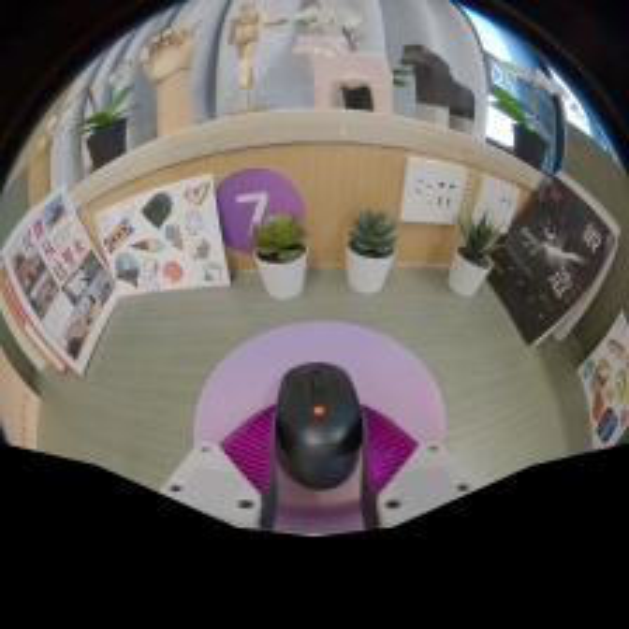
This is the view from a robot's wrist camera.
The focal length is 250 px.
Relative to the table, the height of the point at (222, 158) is 16.5 centimetres.
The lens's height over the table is 21.1 centimetres.
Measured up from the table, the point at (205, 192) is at 12.7 centimetres.
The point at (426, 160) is 16.3 centimetres above the table.
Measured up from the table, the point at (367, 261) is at 5.2 centimetres.
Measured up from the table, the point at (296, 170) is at 13.9 centimetres.
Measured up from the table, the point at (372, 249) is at 6.1 centimetres.
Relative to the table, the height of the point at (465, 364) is 0.0 centimetres.
